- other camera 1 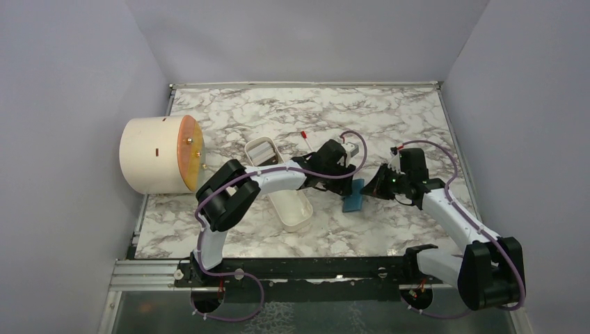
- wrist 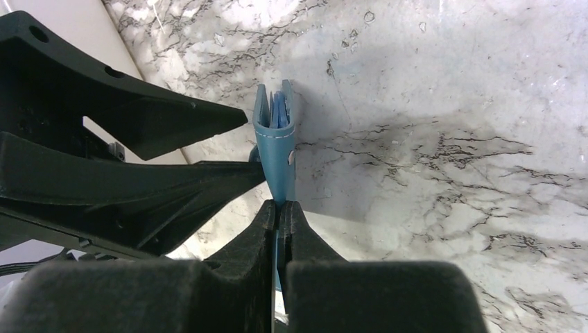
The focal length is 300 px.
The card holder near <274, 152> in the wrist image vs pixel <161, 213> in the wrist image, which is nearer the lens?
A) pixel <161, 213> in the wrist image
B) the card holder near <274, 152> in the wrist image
B) the card holder near <274, 152> in the wrist image
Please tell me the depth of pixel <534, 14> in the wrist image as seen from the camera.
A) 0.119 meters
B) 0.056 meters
A) 0.119 meters
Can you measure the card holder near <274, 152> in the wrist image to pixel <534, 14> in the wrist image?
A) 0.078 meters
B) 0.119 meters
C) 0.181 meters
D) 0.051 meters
B) 0.119 meters
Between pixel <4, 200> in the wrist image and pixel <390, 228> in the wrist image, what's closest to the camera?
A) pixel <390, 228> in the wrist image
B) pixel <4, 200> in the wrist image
B) pixel <4, 200> in the wrist image
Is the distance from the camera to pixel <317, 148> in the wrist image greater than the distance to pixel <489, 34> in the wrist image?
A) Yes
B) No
A) Yes
